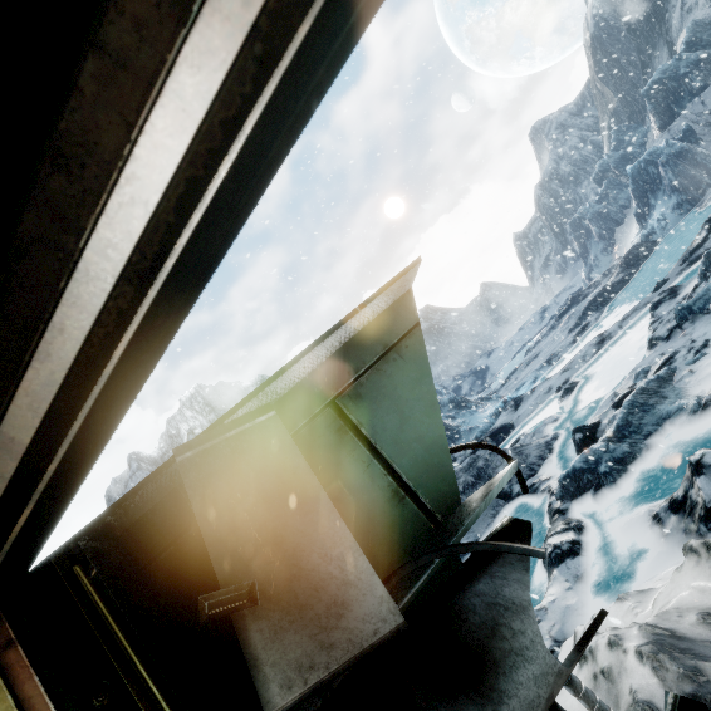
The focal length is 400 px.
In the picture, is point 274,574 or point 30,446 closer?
point 30,446

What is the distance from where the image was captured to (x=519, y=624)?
3.41 feet

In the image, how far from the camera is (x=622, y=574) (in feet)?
21.0

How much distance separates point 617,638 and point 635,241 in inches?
1610

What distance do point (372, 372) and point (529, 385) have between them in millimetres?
28448

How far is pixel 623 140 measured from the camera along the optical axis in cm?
5017

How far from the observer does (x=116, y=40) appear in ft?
1.33

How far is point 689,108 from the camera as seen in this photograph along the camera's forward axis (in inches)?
1405

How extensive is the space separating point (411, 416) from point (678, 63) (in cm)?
5238

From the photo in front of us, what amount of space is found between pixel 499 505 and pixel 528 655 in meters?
12.8

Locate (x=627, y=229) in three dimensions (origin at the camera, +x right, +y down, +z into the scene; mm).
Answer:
(29504, -13798, 44065)

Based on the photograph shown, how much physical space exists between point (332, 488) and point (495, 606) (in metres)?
0.52

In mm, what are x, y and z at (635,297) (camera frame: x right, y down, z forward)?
(16405, -3474, 24009)

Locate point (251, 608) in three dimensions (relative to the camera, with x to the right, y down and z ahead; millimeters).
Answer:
(-236, 570, 924)

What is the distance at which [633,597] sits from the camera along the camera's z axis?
470 cm

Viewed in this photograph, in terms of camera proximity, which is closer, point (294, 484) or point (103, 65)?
point (103, 65)

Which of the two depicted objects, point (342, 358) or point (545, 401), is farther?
point (545, 401)

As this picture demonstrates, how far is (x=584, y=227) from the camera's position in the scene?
50.4m

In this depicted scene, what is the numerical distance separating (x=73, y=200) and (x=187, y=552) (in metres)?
0.98

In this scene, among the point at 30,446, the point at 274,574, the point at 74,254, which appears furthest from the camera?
the point at 274,574

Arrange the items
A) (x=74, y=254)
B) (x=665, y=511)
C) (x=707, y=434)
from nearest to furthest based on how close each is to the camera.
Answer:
(x=74, y=254), (x=665, y=511), (x=707, y=434)

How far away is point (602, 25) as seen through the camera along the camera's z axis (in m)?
51.4

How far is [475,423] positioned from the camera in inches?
1063
